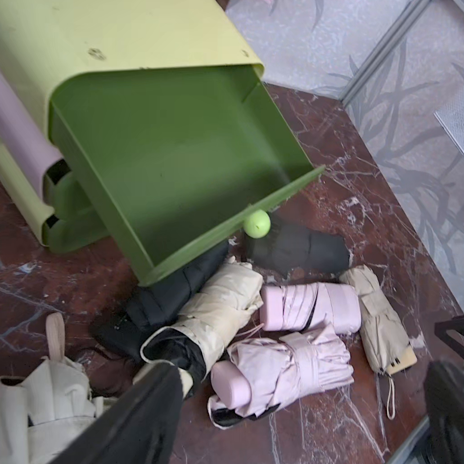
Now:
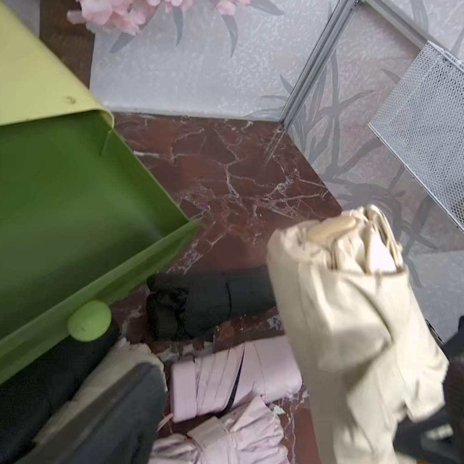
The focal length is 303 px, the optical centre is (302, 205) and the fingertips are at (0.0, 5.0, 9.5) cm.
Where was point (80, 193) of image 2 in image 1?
[230, 131]
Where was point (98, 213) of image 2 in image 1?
[242, 149]
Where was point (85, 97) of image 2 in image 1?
[252, 53]
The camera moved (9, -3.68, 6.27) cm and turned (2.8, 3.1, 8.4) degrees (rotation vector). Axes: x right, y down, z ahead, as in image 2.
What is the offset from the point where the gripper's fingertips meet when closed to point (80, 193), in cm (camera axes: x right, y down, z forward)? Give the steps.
In image 1: (230, 131)
Lens distortion: small
Corrected for the turn = (230, 131) rotated by (-2.8, -3.1, -8.4) degrees = (204, 158)
Disparity in x = 204 - 80 = 124 px
Pixels from centre = 204 - 302 = -98 px
Depth = (focal length * move right - pixels from centre * move ahead) / disparity = (303 * 9 - (-98) * 6.27) / 124 = (2727 - (-614.46)) / 124 = 3341.46 / 124 = 26.9 cm
Right of the camera = (x - centre x) * depth / focal length = (80 - 302) * 26.9 / 303 = -19.7 cm
Down from the camera = (y - centre y) * depth / focal length = (193 - 205) * 26.9 / 303 = -1.1 cm
From the fingertips = (right, down, depth) - fingertips = (-19.7, -1.1, 26.9) - (0.0, 5.0, 9.5) = (-19.7, -6.1, 17.4) cm
Would closing now pinch that exact spot? no
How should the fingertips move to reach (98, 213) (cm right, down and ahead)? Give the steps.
In image 1: (242, 149)
Lens distortion: small
Corrected for the turn = (242, 149) rotated by (-2.8, -3.1, -8.4) degrees = (219, 174)
Disparity in x = 219 - 98 = 121 px
Pixels from centre = 219 - 302 = -83 px
Depth = (focal length * move right - pixels from centre * move ahead) / disparity = (303 * 9 - (-83) * 6.27) / 121 = (2727 - (-520.41)) / 121 = 3247.41 / 121 = 26.8 cm
Right of the camera = (x - centre x) * depth / focal length = (98 - 302) * 26.8 / 303 = -18.0 cm
Down from the camera = (y - centre y) * depth / focal length = (213 - 205) * 26.8 / 303 = 0.7 cm
From the fingertips = (right, down, depth) - fingertips = (-18.0, 0.7, 26.8) - (0.0, 5.0, 9.5) = (-18.0, -4.3, 17.3) cm
Would closing now pinch that exact spot? no
